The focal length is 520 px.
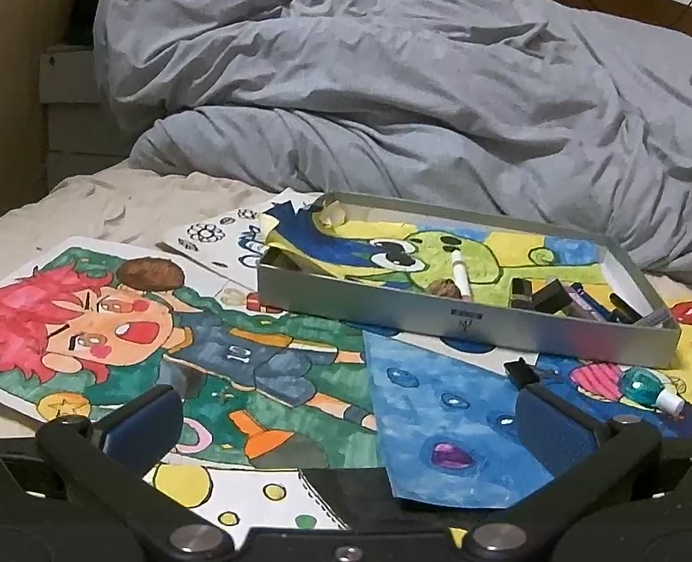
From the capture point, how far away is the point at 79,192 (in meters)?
0.63

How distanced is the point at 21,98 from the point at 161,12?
0.53 meters

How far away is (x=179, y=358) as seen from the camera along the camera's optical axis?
33.2 cm

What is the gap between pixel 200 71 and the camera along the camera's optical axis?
75.2 cm

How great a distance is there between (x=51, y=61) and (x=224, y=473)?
3.950ft

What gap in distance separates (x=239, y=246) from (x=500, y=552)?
48.3 centimetres

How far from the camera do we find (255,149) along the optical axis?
2.334 feet

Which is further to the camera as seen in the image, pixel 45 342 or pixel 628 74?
pixel 628 74

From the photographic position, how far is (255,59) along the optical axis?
0.73m

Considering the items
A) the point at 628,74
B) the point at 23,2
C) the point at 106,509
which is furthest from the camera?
the point at 23,2

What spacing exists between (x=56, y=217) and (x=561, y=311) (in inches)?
21.90

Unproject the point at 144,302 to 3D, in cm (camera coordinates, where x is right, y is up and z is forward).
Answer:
(-16.0, -1.7, 39.2)

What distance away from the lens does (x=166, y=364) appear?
323 mm

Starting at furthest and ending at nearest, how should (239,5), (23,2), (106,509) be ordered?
1. (23,2)
2. (239,5)
3. (106,509)

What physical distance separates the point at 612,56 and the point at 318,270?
71.8cm

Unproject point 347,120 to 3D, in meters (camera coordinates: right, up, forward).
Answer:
(0.002, 0.220, 0.689)

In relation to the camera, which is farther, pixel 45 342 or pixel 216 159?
pixel 216 159

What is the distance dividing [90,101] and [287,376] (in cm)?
104.6

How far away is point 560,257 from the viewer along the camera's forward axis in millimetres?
564

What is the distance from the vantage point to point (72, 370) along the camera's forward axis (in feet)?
0.96

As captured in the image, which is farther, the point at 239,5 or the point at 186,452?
the point at 239,5

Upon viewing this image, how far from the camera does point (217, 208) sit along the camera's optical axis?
2.073 feet

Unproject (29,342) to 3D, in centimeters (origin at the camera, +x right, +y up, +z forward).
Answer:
(-21.9, -4.4, 30.8)
